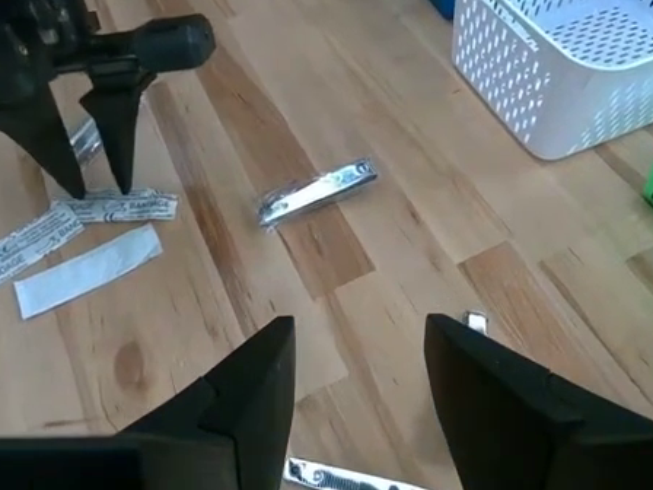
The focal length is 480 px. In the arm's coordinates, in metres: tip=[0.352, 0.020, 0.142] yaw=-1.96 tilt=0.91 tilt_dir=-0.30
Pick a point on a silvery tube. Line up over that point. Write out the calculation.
Silvery tube: at (317, 194)
Where the gripper would land: (373, 443)
Error right in the image: about -0.028 m
Error up in the image: about 0.148 m
Image right, in the arm's axes = (cos(yaw), sin(yaw)) = (cos(-1.96), sin(-1.96)) = (-0.379, -0.925)
Image up, in the arm's axes = (-sin(yaw), cos(yaw)) = (0.925, -0.379)
Move = error right * image right + error up * image up = -0.028 * (-0.379, -0.925) + 0.148 * (0.925, -0.379) = (0.148, -0.030) m
Target = tip + move = (0.352, 0.020) + (0.148, -0.030) = (0.500, -0.010) m
Distance to move = sqrt(0.148^2 + (-0.030)^2) = 0.151 m
Lined up before the move (within 0.02 m)? 0.151 >= 0.02, so no
